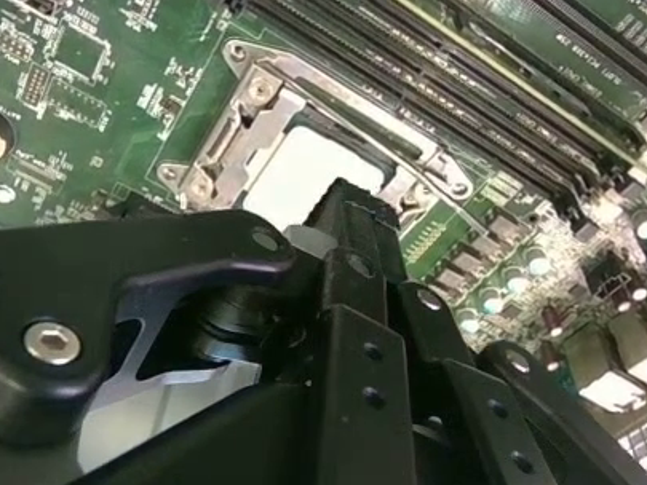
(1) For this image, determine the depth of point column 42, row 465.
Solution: ~7.0 cm
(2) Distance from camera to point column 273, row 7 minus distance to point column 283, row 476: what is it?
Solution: ~12.4 cm
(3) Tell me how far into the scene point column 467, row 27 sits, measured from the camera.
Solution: ~20.3 cm
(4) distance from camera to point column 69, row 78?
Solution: ~22.2 cm
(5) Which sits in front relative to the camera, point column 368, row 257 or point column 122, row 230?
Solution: point column 122, row 230
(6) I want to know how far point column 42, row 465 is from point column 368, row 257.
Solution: ~7.7 cm
